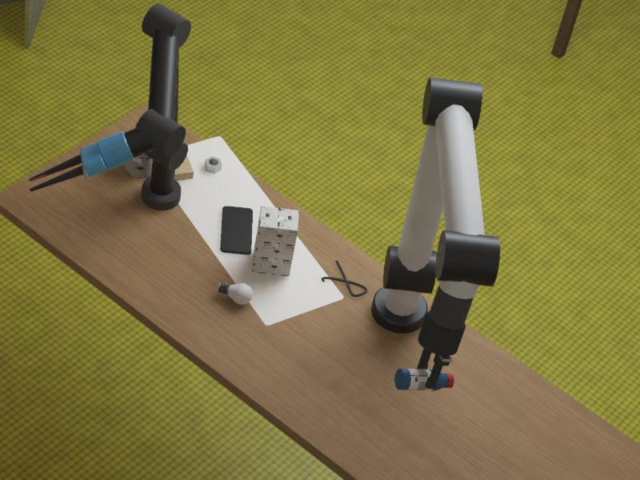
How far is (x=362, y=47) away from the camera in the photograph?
5568mm

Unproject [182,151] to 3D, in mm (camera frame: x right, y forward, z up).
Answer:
(-326, 3742, 210)

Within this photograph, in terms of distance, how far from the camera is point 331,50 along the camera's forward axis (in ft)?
18.154

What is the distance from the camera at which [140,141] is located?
3290 millimetres

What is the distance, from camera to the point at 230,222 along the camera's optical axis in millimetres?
3832

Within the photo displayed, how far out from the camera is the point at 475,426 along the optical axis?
3.507 m

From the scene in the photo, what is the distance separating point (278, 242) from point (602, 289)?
1.579 metres

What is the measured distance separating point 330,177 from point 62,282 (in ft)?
3.196

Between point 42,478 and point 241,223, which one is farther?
point 42,478

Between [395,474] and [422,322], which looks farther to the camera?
[422,322]

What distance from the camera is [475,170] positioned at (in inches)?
124.74

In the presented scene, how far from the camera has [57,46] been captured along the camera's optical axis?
5330mm

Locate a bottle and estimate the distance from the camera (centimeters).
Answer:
(420,380), 317.7 centimeters

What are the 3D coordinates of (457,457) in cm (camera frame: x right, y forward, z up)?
(30.0, 343.9, -47.5)

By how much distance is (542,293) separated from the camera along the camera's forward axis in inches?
190.75

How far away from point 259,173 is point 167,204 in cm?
123.7

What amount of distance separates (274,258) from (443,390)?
0.508 meters
